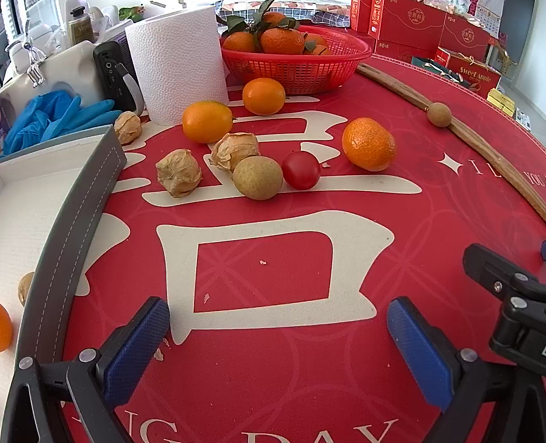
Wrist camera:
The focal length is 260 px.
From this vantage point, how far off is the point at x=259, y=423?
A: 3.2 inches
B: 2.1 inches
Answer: A
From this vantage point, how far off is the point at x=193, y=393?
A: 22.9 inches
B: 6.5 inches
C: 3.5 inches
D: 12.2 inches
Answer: C
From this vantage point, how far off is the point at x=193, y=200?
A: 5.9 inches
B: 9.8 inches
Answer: A
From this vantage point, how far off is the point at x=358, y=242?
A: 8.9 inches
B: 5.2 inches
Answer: B
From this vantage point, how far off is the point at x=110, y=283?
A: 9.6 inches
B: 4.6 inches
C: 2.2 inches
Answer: B
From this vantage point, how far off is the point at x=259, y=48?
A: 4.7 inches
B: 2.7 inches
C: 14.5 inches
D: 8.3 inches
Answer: D
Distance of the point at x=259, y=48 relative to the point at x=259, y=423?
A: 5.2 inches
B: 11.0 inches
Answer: B
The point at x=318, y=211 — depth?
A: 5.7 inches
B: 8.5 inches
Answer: A
